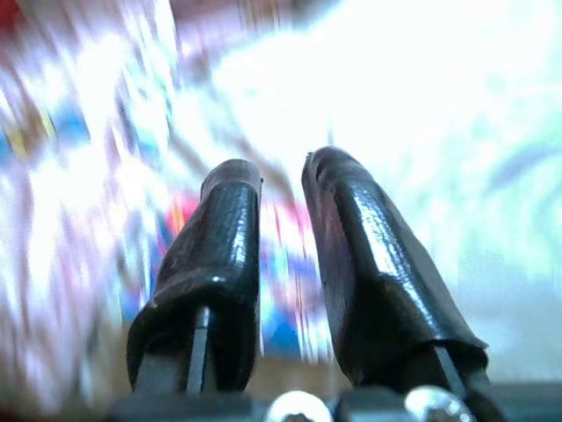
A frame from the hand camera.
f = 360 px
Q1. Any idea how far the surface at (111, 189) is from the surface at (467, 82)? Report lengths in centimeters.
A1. 48.8cm

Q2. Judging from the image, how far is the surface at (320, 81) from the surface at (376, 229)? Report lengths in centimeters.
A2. 48.8cm

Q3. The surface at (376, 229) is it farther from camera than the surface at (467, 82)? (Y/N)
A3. N

